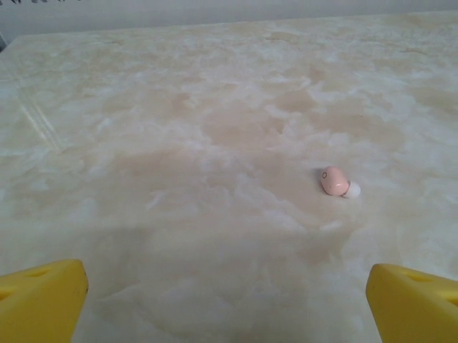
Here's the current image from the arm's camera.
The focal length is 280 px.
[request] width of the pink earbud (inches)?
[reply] 0.6 inches
